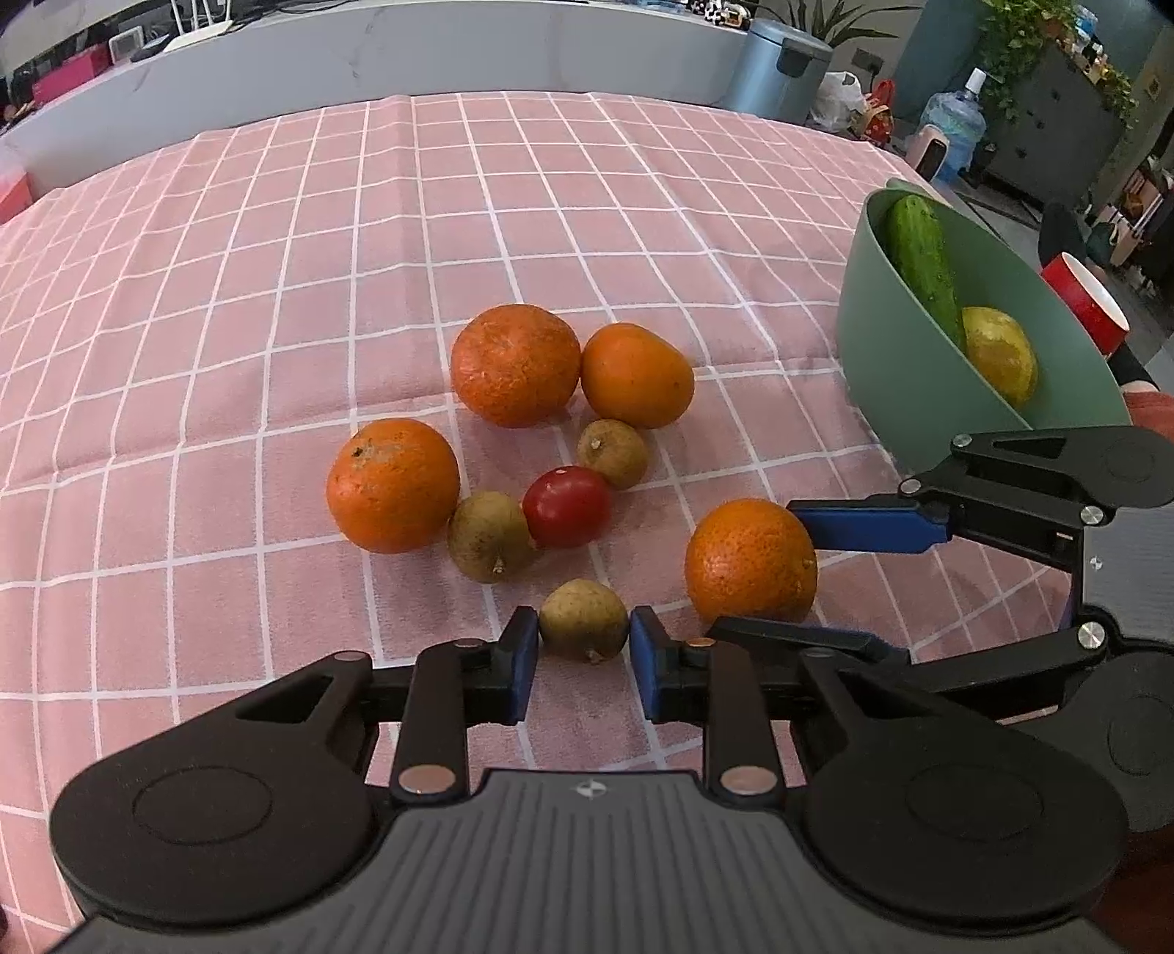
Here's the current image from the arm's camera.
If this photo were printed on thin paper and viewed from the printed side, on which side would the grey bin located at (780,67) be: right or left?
right
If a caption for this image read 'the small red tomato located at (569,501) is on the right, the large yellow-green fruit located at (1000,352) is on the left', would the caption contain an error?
yes
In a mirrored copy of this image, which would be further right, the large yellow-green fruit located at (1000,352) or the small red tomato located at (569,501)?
the small red tomato
